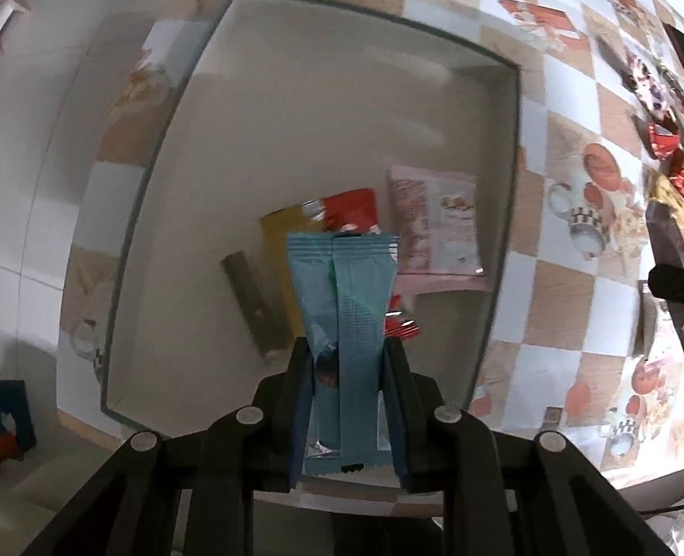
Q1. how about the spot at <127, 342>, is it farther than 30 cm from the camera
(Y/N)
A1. N

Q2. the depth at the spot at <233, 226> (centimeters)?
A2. approximately 20.2 cm

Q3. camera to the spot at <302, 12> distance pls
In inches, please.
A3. approximately 7.5 in

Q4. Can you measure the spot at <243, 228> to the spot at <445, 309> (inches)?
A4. approximately 5.2 in

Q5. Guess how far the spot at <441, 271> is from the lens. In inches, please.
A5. approximately 7.8 in

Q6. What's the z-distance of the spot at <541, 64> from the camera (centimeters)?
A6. approximately 23.0 cm

